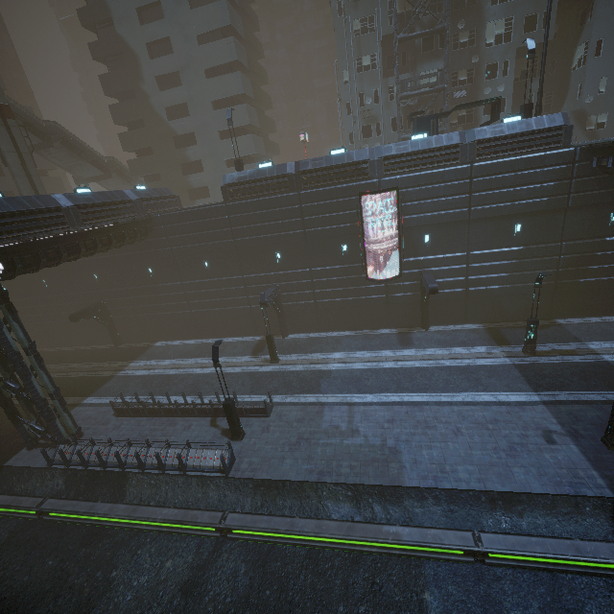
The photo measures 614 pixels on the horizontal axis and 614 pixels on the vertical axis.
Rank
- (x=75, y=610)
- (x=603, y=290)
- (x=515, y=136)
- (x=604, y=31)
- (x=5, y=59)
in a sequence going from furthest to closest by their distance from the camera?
(x=5, y=59), (x=604, y=31), (x=603, y=290), (x=515, y=136), (x=75, y=610)

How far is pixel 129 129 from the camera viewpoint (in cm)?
3775

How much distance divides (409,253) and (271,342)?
12567 millimetres

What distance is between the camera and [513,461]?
1323 cm

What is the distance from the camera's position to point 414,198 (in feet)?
71.7

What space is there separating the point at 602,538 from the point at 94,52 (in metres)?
55.9

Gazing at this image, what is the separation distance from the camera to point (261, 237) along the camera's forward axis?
24938 millimetres

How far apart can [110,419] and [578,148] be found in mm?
34660

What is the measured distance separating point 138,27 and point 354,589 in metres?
49.8

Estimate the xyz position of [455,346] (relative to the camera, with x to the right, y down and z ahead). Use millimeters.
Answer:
(10675, 2867, 22109)

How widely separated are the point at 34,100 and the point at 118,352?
226ft

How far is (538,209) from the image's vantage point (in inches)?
819

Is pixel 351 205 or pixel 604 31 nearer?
pixel 351 205

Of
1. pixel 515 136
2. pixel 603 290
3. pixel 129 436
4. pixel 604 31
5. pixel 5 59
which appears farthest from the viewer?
pixel 5 59

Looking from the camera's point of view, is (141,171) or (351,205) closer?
(351,205)

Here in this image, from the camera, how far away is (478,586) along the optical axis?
410 inches

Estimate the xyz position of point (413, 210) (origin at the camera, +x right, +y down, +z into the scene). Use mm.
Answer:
(7662, -6968, 22188)

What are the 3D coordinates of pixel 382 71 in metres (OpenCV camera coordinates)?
(7.57, -23.66, 30.84)

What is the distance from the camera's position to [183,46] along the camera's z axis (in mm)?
32906

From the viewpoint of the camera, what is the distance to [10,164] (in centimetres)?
2555

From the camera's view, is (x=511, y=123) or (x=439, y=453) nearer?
(x=439, y=453)

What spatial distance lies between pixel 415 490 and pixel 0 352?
21367 mm

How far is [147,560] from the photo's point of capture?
12828 millimetres
